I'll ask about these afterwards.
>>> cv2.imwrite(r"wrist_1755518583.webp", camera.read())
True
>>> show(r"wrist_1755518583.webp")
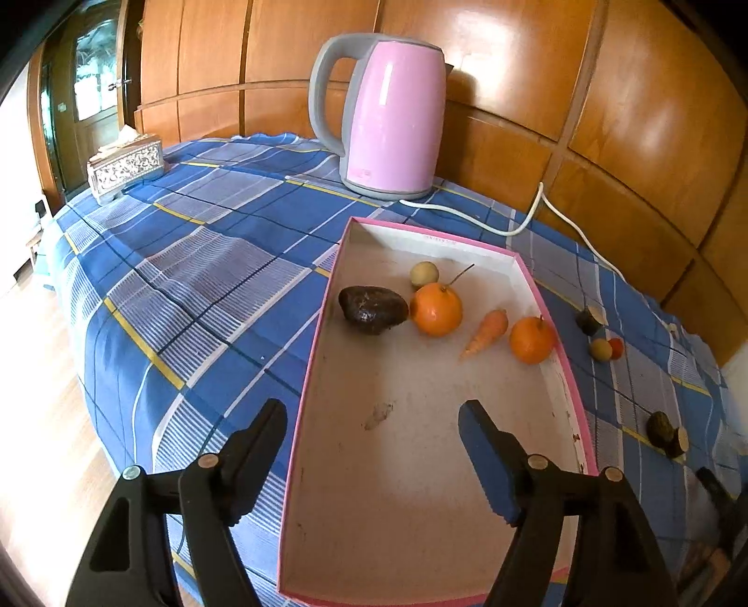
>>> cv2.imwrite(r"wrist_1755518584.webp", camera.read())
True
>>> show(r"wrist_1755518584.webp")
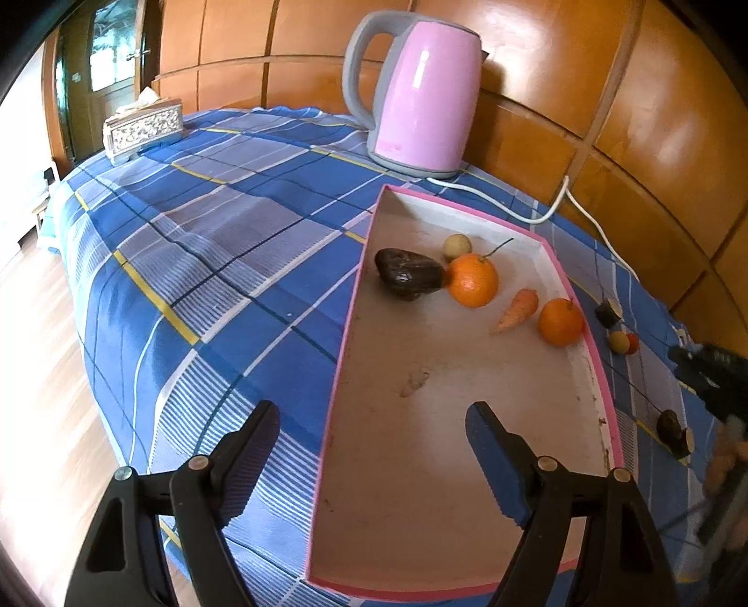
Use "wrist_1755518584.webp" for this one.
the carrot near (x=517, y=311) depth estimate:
20.4 cm
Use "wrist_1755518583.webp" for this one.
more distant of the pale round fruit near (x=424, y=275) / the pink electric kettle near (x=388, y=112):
The pink electric kettle
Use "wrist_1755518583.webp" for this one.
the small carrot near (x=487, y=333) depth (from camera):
21.7 cm
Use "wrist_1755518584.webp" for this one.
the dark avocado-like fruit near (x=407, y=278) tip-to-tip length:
4.8 cm
